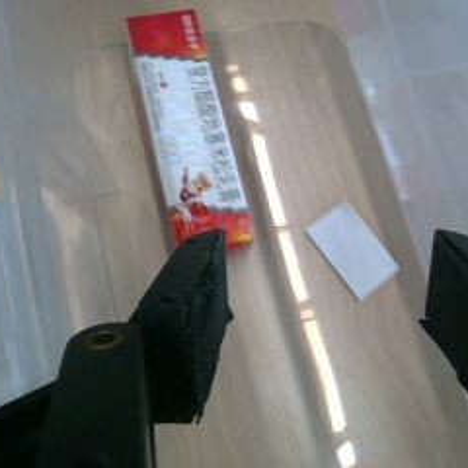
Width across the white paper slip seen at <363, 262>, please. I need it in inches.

1.2

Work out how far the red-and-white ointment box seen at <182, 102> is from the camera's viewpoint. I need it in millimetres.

225

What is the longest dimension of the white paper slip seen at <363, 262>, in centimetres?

5.0

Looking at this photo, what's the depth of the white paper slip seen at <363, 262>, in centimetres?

24.9

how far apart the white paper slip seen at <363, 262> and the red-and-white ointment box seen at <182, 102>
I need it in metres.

0.135

